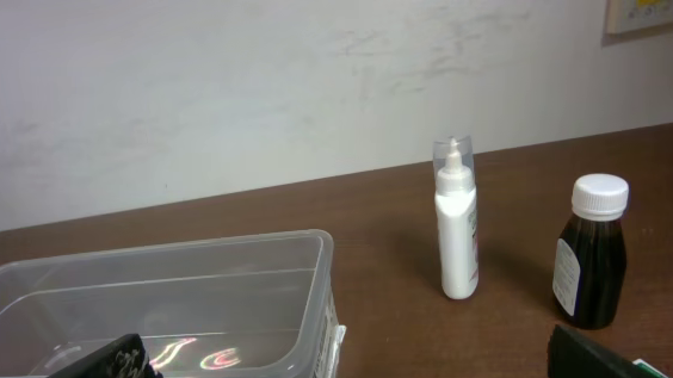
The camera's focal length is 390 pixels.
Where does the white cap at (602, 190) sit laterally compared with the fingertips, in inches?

right 6.7 in

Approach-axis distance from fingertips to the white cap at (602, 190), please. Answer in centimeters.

about 15.7 cm

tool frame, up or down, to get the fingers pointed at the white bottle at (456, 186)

down

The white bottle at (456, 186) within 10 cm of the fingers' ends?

no

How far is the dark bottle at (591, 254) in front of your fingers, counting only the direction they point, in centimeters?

about 15.4 cm

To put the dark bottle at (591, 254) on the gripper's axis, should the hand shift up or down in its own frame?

down

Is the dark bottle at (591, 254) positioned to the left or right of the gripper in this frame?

right

